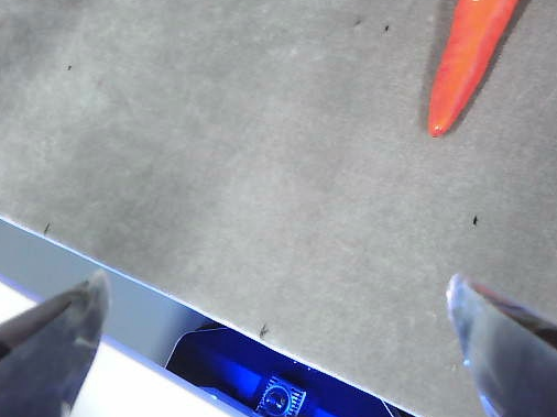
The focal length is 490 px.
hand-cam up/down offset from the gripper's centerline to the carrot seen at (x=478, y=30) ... up: 5.3 cm
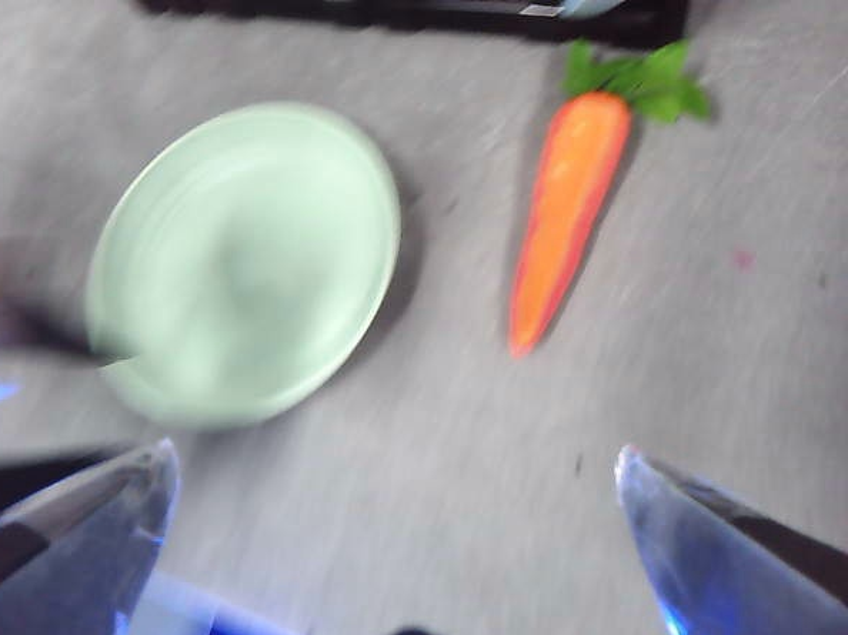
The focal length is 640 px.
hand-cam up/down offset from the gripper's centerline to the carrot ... up: 1.1 cm
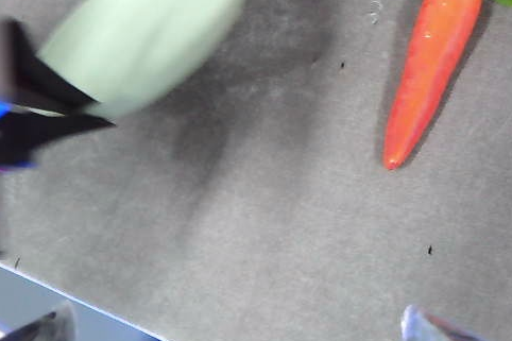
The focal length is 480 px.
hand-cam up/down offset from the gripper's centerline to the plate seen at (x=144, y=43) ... up: 7.1 cm
